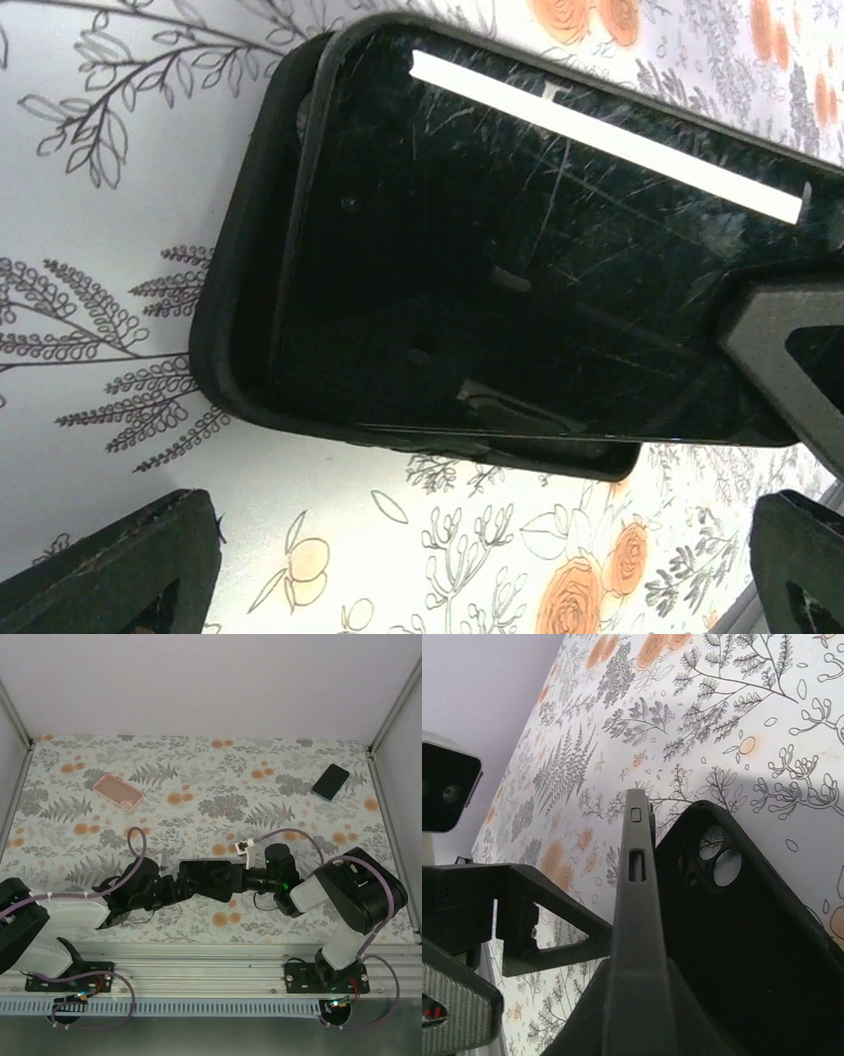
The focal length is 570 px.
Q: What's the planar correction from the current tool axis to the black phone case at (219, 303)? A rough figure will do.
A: Left: 45 millimetres / up: 33 millimetres
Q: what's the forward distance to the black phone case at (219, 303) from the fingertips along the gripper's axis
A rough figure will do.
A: 15 millimetres
